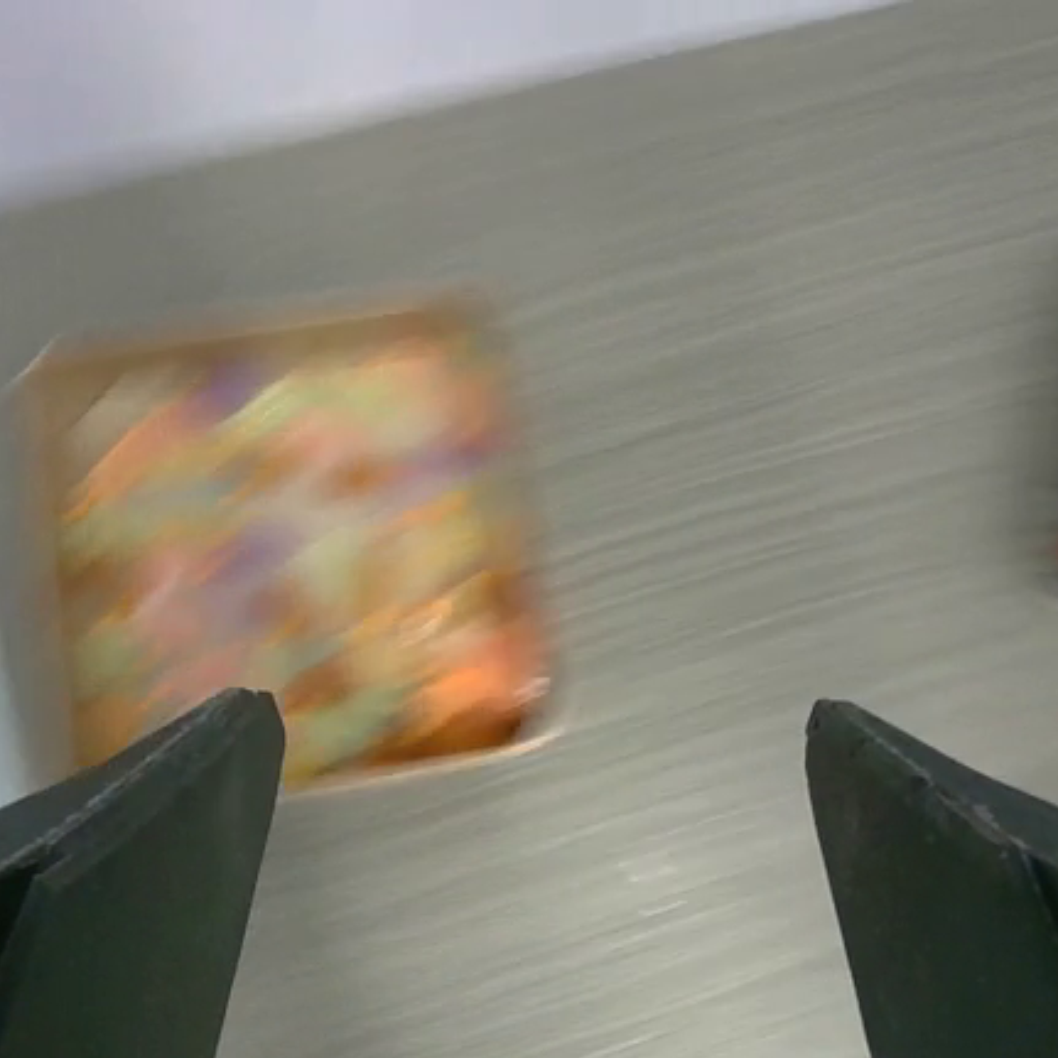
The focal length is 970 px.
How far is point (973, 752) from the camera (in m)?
0.43
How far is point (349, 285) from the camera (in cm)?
43.7
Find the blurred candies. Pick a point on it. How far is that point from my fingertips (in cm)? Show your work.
Where the fingertips would meet: pixel (540, 712), depth ≈ 14.9 cm
Blurred candies: pixel (293, 551), depth ≈ 41.8 cm
Forward = object depth - fingertip depth = 41.8 - 14.9 = 26.9 cm
Right of the fingertips ≈ -11.3 cm
Down from the fingertips ≈ -3.7 cm
Total distance = sqrt(forward^2 + right^2 + down^2) = sqrt(26.9^2 + (-11.3)^2 + (-3.7)^2) = 29.4 cm
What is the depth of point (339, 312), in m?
0.43
